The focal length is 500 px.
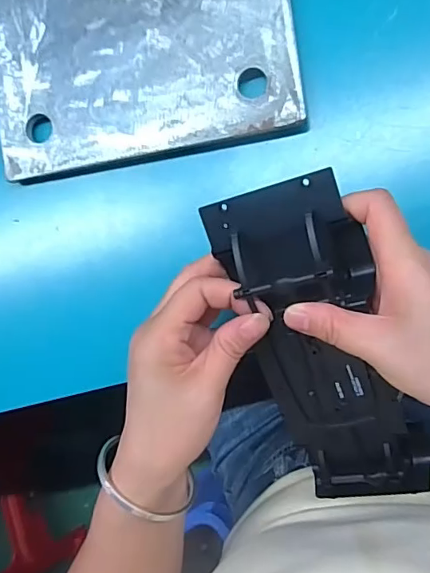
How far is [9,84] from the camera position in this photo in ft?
1.129

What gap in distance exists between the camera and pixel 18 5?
1.124 ft

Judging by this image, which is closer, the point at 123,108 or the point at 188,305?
the point at 188,305

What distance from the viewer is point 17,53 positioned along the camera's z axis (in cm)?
34.3

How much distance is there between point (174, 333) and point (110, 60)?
0.599 ft

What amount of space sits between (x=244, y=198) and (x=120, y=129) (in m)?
0.114

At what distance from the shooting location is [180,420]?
0.244m

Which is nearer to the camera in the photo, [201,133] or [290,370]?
[290,370]

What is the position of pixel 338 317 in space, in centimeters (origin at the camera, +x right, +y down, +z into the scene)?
(5.9, 1.5, 22.7)

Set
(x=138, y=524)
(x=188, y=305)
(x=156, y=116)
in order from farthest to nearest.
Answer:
(x=156, y=116)
(x=138, y=524)
(x=188, y=305)

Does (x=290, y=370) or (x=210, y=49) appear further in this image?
(x=210, y=49)

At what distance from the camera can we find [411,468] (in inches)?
10.92

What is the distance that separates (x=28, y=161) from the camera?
1.119 feet

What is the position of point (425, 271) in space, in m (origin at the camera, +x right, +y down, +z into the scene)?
(0.093, -0.006, 0.208)

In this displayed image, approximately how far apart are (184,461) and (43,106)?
235 millimetres

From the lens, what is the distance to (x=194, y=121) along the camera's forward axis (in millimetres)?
305

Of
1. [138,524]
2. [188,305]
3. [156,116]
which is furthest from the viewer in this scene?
[156,116]

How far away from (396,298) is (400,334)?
16 mm

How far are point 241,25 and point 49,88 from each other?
12.7 cm

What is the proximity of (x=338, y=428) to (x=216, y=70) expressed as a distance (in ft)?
0.718

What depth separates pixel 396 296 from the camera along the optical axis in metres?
0.212

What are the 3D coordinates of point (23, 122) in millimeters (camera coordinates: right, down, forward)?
(-117, -103, 342)

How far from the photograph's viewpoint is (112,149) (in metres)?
0.323
